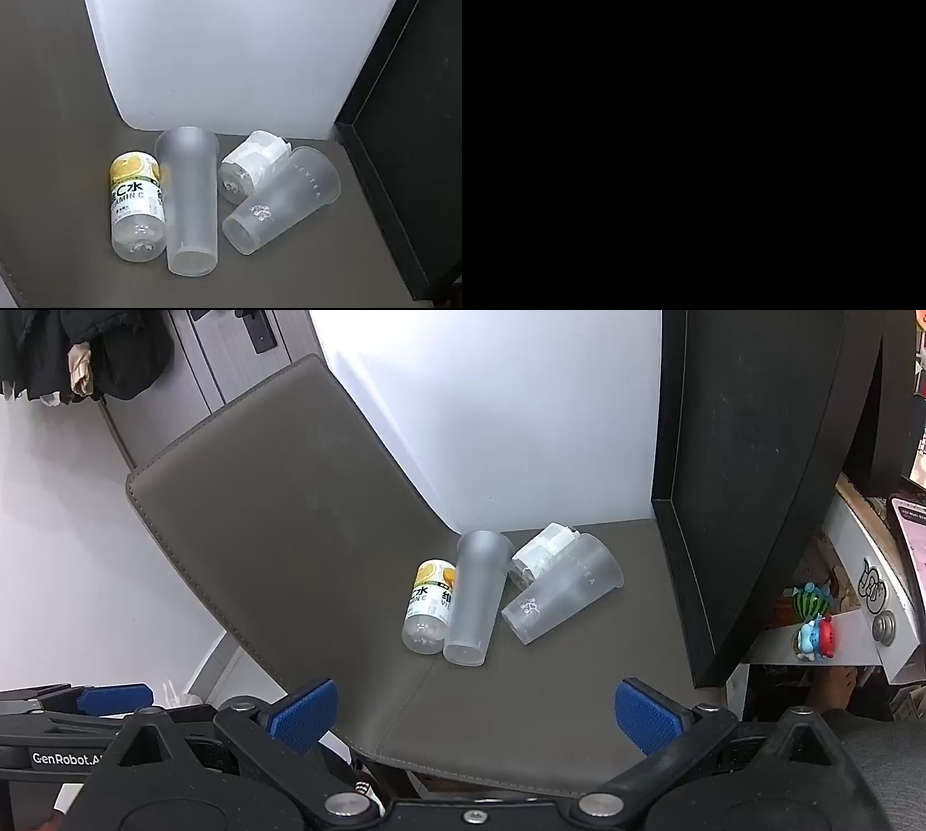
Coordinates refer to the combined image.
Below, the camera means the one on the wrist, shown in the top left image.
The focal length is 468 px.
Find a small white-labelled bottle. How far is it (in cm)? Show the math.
Position in the image: (254, 165)
Opposite edges: (234, 149), (263, 177)
Size in pixels = √((263 - 234)² + (177 - 149)²) = 40 px
Real size ≈ 5.2 cm
Depth = focal length · real size / size in pixels = 468 · 5.2 / 40 = 60.8 cm
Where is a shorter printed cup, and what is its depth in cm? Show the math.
Position in the image: (281, 199)
Opposite edges: (263, 176), (294, 224)
Size in pixels = √((294 - 263)² + (224 - 176)²) = 57 px
Real size ≈ 7.0 cm
Depth = focal length · real size / size in pixels = 468 · 7.0 / 57 = 57.5 cm
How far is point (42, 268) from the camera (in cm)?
36.7
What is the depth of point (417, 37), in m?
0.561
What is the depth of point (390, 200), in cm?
60.9
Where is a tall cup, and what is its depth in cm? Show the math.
Position in the image: (189, 202)
Opposite edges: (163, 202), (216, 202)
Size in pixels = 216 - 163 = 53 px
Real size ≈ 6.4 cm
Depth = focal length · real size / size in pixels = 468 · 6.4 / 53 = 56.5 cm
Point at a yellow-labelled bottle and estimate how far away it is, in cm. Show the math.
Position in the image: (136, 206)
Opposite edges: (110, 207), (162, 206)
Size in pixels = √((162 - 110)² + (207 - 206)²) = 52 px
Real size ≈ 5.8 cm
Depth = focal length · real size / size in pixels = 468 · 5.8 / 52 = 52.2 cm
